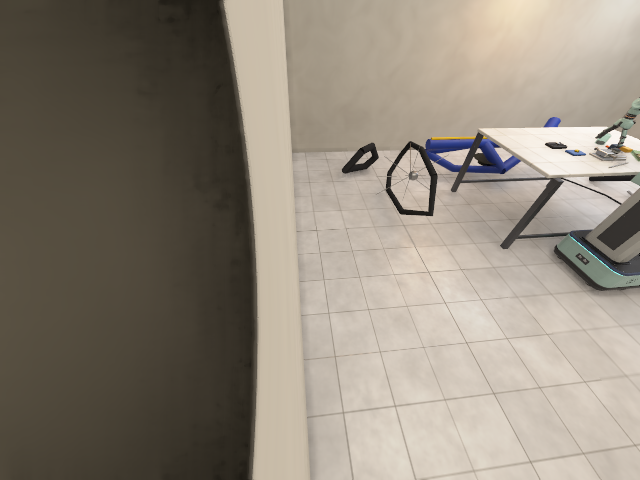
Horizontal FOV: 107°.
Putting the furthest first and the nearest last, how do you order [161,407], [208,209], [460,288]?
[460,288], [208,209], [161,407]

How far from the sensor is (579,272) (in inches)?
78.70

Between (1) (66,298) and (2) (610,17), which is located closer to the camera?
(1) (66,298)

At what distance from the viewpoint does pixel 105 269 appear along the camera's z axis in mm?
79

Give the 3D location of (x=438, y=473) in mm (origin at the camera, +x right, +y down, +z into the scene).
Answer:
(575, 1133, 1163)

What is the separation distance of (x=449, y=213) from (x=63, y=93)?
9.783ft

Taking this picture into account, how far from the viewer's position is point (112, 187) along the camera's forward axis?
84mm

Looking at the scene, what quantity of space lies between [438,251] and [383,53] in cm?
244.7

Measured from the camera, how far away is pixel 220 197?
20.6cm

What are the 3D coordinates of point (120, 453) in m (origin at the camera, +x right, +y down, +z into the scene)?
(-0.067, 0.072, 0.081)

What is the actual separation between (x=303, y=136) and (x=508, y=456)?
11.874 feet

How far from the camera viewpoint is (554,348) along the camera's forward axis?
1.609 meters

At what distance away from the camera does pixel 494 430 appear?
1287 millimetres

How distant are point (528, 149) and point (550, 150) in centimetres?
18.7

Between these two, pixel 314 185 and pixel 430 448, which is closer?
pixel 430 448

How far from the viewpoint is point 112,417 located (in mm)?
78

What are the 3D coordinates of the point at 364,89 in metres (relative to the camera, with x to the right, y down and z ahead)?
(0.578, -1.953, 3.112)

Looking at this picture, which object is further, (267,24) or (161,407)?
(161,407)

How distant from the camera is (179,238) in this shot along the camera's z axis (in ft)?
0.426

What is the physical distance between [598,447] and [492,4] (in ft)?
13.062

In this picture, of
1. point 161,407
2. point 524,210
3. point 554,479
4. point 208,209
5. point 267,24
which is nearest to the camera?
point 267,24

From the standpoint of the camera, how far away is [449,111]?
342.4 centimetres

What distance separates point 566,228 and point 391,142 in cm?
232.2
